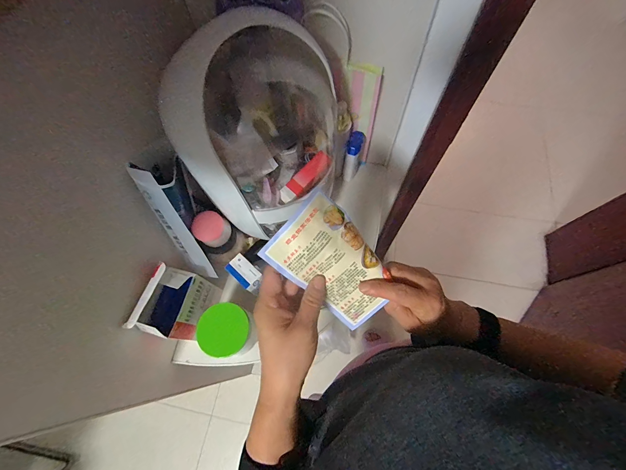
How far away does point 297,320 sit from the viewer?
0.870 feet

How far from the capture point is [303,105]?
41.3 cm

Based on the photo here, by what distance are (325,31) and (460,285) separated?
1.175 meters

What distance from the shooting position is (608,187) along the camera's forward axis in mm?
1266

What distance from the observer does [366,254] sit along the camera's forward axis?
0.944 feet

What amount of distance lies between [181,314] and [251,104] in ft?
1.136

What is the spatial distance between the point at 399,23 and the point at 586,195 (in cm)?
148.8

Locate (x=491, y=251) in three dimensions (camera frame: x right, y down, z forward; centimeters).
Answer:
(88.7, 8.0, 140.9)

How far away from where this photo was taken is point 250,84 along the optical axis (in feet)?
1.197

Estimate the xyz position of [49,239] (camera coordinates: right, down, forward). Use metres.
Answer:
(-0.416, 0.007, 0.449)

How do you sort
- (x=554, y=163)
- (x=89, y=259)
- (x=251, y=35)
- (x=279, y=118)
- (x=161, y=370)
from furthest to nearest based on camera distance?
(x=554, y=163), (x=161, y=370), (x=89, y=259), (x=279, y=118), (x=251, y=35)

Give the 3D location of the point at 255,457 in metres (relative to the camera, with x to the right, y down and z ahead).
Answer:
(-0.051, 0.196, 0.250)

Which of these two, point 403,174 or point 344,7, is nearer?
point 344,7

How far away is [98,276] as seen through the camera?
0.503 metres

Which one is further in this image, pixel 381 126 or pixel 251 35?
pixel 381 126

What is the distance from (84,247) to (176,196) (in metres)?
0.197

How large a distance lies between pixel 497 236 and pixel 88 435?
79.32 inches

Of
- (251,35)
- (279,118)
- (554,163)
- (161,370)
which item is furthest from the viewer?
(554,163)

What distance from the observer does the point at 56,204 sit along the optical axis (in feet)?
1.502

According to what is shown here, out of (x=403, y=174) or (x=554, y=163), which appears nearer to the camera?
(x=403, y=174)

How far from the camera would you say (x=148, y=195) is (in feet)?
1.271

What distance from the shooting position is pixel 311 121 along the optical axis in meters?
0.432

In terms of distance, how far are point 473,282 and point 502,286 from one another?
122 mm
